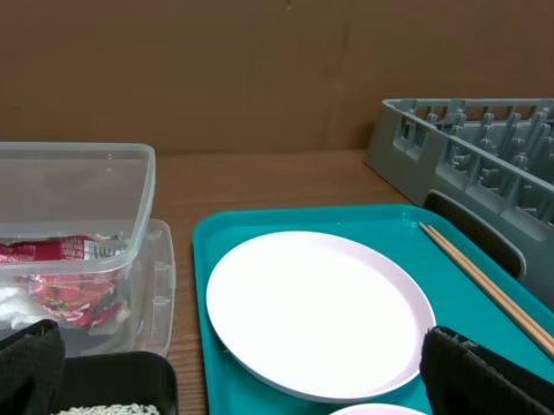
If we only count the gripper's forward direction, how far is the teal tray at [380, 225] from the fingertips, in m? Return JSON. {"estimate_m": 0.328}
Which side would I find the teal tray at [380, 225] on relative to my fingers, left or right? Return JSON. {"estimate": "right"}
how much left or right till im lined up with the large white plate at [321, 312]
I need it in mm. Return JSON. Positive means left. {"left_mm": -65}
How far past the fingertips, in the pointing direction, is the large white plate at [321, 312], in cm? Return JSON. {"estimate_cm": 17.8}
